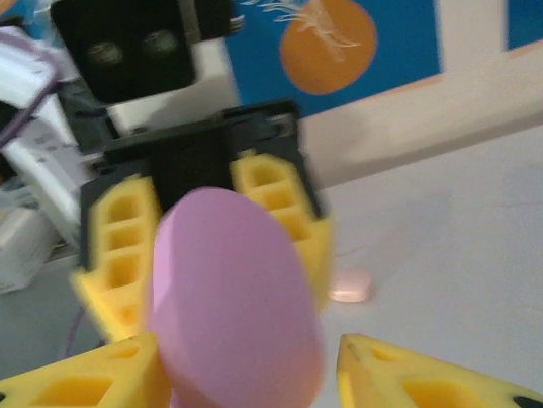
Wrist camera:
### Say the depth of the point at (222,151). Report lengths in mm.
approximately 161 mm

### whats closer to the camera the point at (367,321) or the point at (270,199)
the point at (270,199)

### how far between the point at (222,151) and the point at (367,321)
Report lengths in mm.
approximately 389 mm

### Which is the more faraway one, the point at (369,254) or the point at (139,341)?
the point at (369,254)

### What's the z-distance of the point at (500,177) from the camera? Report lengths in mm.
approximately 639 mm

### What depth does the camera see the point at (542,181) at? Report lengths in mm.
approximately 603 mm

### Quick check: how far is the point at (139,341) from the point at (270,199)? Report lengths in mm.
approximately 67 mm

